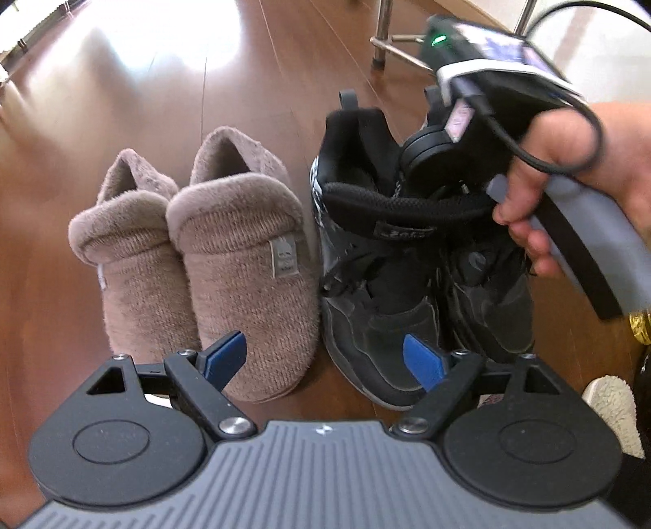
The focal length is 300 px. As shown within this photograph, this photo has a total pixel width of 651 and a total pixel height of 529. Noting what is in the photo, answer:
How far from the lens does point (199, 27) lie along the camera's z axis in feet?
1.935

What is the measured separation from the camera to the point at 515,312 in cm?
23.9

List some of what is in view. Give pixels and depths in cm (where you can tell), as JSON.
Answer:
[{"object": "wooden floor", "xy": [134, 106], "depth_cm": 45.3}, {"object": "cream fleece cuff", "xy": [610, 403]}]

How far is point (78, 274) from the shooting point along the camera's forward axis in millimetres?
322

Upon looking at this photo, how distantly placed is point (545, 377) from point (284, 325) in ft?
0.681

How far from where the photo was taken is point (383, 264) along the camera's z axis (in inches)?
8.71

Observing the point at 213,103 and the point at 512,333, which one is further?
the point at 213,103

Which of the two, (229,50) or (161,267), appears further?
(229,50)

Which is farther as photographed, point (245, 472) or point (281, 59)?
point (281, 59)

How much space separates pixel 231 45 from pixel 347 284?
64.6 cm

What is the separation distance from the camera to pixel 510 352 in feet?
0.751

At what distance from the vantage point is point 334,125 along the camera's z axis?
241mm

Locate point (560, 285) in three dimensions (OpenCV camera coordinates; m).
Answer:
(0.334, 0.029, 0.328)

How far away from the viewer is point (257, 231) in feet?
0.788

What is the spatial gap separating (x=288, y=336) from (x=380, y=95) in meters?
0.432

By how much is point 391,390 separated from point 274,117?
41.5 cm

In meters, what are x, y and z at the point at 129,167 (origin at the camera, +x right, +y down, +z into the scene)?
(-0.216, -0.108, 0.268)

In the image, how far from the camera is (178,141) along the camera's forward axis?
411 millimetres
